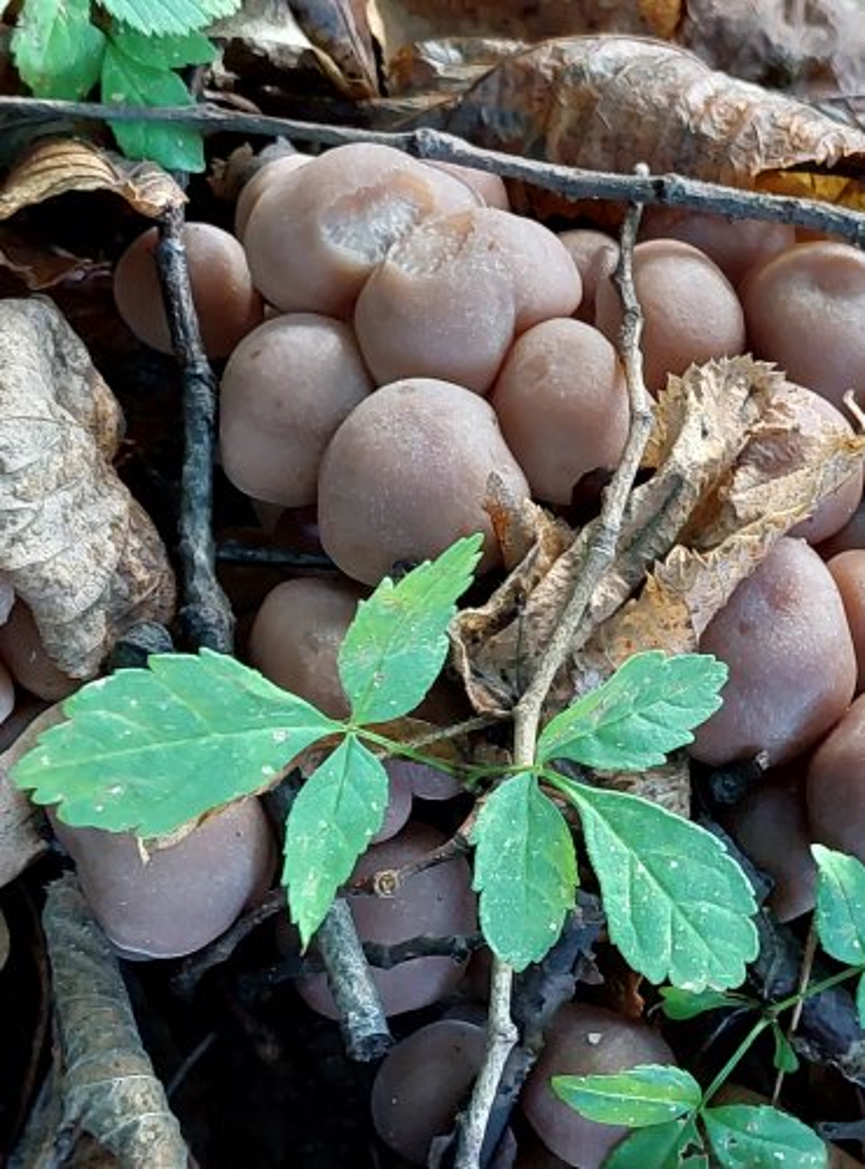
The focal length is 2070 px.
Question: Determine the length of the green leaflet @ column 167, row 744.
Answer: Roughly 41 millimeters.

Question: To pick up the green leaflet @ column 167, row 744, how wide is it across?
Answer: Roughly 22 millimeters.

Question: Check which of the green leaflet @ column 167, row 744 and the brown mushroom cap @ column 340, row 223 is farther from the camera.
Answer: The brown mushroom cap.

Question: Say the depth of the small green leaf cluster @ column 337, row 810.
Answer: Roughly 276 millimeters.

